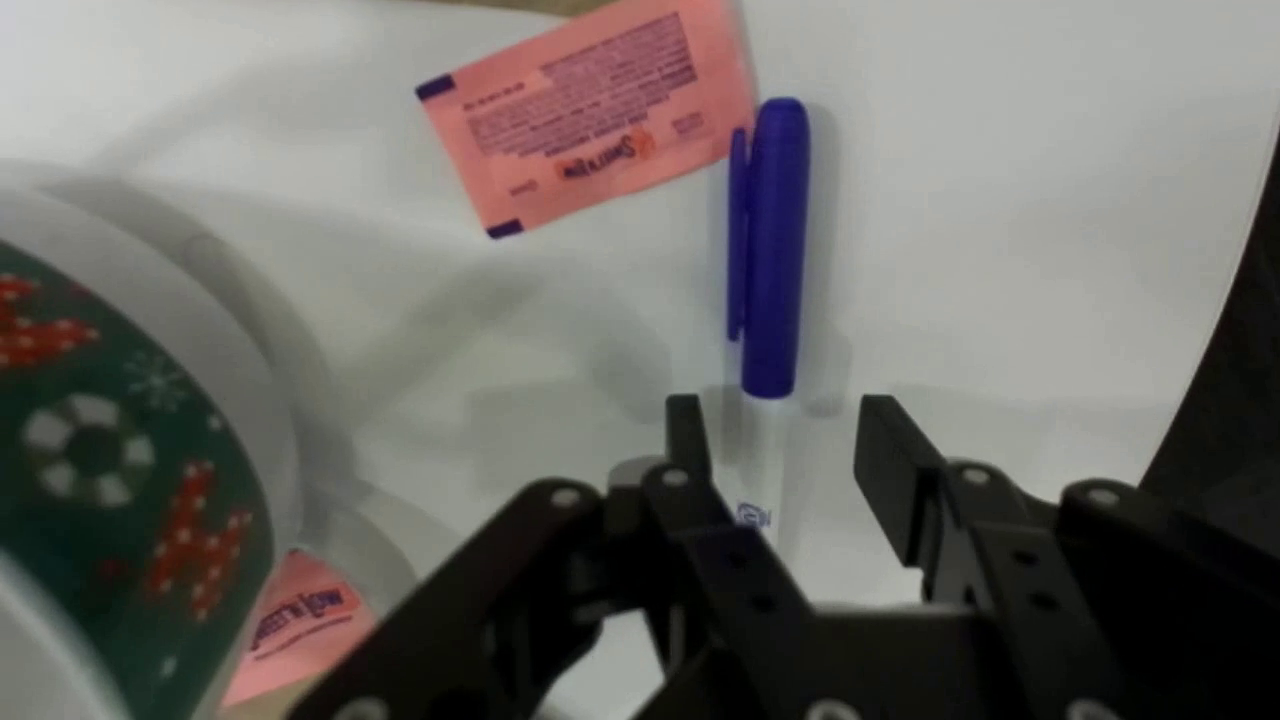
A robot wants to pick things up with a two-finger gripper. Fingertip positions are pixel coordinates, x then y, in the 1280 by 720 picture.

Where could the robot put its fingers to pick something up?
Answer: [[763, 418], [765, 48]]

